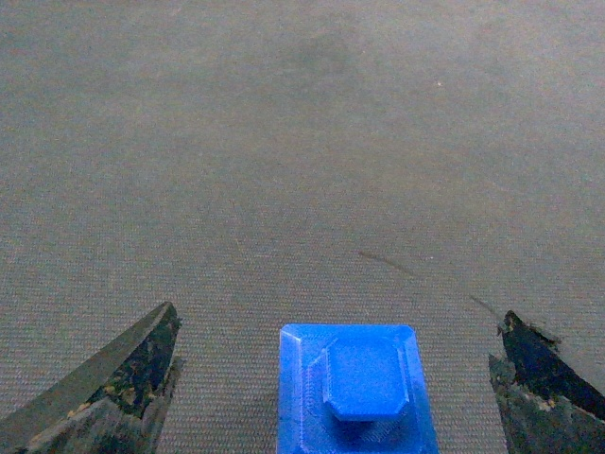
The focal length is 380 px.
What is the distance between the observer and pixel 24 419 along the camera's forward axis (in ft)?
0.20

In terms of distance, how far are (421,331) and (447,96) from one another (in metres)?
0.28

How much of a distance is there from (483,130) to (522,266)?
0.16m

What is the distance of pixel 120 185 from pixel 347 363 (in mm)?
228

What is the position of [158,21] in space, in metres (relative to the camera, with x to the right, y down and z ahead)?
(-0.189, -0.268, 0.471)

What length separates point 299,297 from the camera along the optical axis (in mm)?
215

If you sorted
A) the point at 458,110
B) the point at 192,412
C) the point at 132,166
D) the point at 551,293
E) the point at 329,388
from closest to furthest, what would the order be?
the point at 329,388 < the point at 192,412 < the point at 551,293 < the point at 132,166 < the point at 458,110

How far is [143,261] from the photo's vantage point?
0.22m

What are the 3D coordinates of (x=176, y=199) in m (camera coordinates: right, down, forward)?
(-0.092, -0.026, 0.260)

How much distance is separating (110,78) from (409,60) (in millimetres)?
326

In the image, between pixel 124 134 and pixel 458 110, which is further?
pixel 458 110

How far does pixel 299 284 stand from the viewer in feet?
0.73

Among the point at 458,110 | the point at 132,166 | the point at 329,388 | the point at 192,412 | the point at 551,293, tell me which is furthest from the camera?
the point at 458,110

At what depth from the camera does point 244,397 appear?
0.18m

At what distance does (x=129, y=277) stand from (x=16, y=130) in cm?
18.7

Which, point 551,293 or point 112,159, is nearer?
point 551,293

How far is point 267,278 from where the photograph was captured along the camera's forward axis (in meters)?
0.22

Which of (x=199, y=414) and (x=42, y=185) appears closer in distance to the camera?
(x=199, y=414)

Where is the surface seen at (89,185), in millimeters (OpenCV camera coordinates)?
(-153, -36, 264)

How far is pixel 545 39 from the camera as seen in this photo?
1.766ft

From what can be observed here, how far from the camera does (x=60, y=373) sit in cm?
17.8

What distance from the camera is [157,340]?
87 millimetres

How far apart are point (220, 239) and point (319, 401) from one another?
0.518 ft
